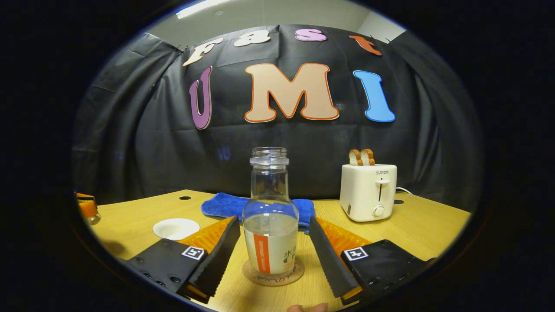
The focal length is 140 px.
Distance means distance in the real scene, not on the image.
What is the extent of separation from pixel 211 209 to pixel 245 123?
0.386m

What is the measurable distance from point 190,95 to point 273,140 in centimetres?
57.3

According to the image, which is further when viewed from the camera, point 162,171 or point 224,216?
point 162,171

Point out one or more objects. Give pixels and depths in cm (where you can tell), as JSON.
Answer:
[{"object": "white toaster", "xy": [368, 190], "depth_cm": 28.0}, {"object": "water bottle", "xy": [270, 216]}, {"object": "round coaster", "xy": [274, 281]}]

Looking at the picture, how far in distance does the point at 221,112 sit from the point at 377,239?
73.2 cm

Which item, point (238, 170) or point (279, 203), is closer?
point (279, 203)

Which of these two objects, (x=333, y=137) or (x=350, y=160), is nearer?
(x=350, y=160)

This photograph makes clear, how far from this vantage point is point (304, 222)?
0.985ft

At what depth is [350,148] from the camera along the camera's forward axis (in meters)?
0.484

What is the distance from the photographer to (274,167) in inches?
5.25

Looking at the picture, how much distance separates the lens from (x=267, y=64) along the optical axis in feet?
1.627

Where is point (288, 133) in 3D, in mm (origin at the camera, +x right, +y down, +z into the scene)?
(38, -111, 514)

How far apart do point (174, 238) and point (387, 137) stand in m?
0.733

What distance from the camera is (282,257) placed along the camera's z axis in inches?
4.86

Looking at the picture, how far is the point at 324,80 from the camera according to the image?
47.1 centimetres

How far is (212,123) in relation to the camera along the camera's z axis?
0.564m

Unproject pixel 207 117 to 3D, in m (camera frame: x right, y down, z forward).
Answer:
(-0.288, -0.196, 0.492)

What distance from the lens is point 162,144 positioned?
648 mm
